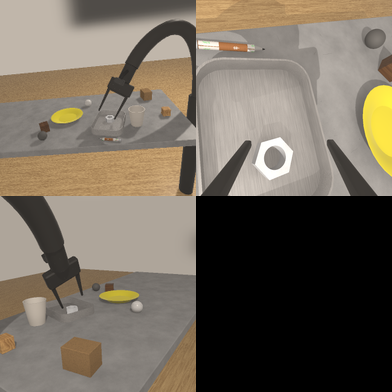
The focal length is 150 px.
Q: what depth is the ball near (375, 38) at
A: 12.2 inches
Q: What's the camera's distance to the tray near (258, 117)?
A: 7.5 inches
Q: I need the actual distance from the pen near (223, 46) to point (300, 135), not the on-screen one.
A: 6.0 inches
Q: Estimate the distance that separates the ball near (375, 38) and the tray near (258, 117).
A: 11.0 inches
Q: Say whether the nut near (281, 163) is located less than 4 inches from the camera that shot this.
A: no
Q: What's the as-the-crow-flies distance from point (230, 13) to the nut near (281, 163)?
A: 45.2 inches
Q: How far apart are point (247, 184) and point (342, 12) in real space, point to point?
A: 70.9 inches
